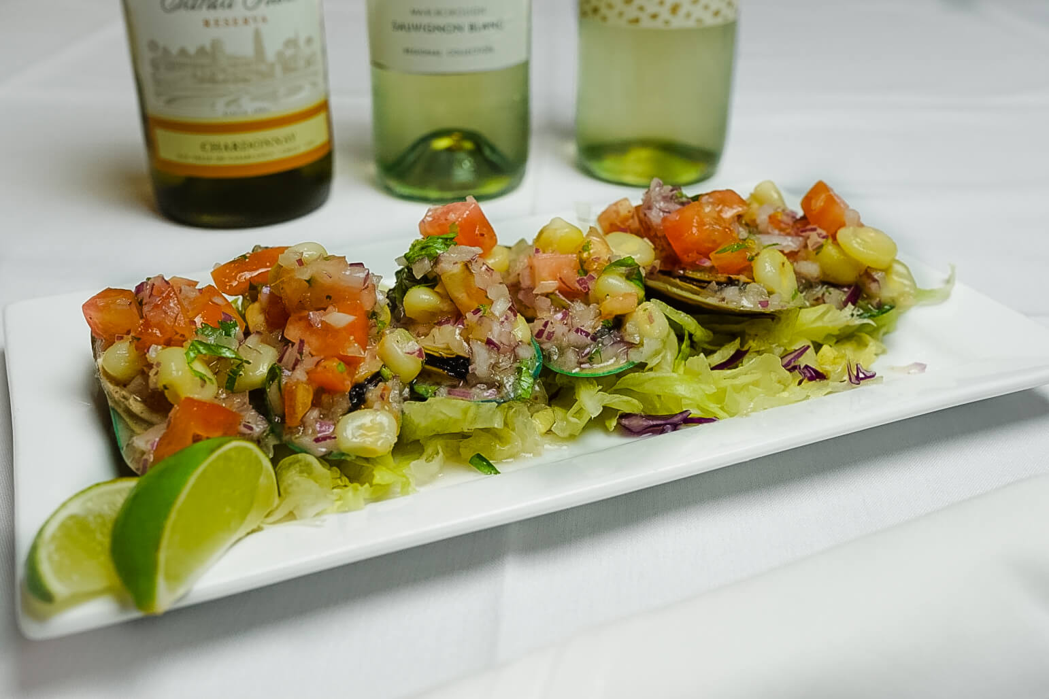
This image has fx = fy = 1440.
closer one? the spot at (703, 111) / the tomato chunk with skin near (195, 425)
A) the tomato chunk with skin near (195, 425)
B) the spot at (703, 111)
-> A
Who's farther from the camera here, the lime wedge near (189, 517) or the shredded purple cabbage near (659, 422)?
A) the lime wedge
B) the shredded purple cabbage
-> B
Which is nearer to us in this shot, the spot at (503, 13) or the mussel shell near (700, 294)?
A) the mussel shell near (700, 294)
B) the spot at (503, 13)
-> A
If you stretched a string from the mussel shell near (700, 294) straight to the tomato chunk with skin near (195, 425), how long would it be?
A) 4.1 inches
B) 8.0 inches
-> B
